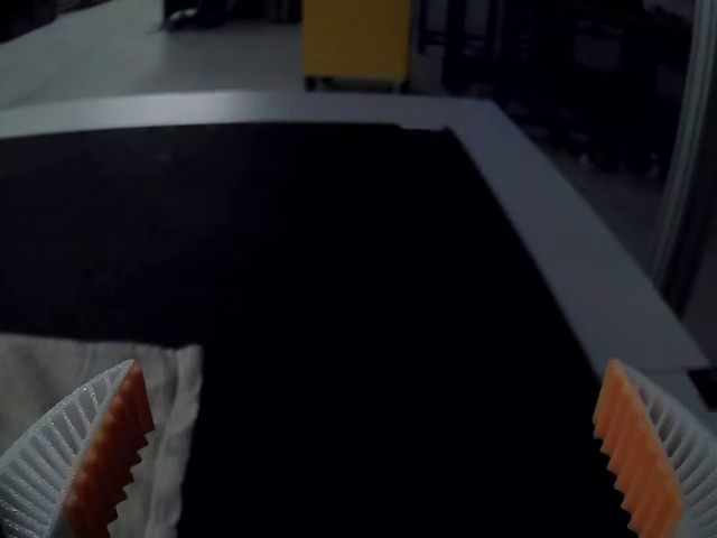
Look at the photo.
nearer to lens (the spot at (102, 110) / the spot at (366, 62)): spot at (102, 110)
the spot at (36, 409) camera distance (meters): 0.339
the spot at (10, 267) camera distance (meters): 0.492
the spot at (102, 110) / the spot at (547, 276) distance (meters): 0.837
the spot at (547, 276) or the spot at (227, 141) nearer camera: spot at (547, 276)
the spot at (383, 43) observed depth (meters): 3.558
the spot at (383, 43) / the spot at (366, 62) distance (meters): 0.165
